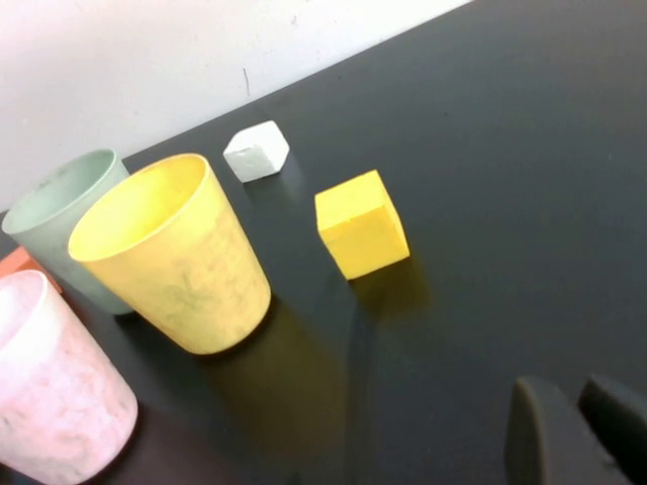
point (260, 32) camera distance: 574 mm
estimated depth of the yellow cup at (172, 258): 288 mm
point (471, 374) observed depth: 242 mm
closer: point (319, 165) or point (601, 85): point (601, 85)
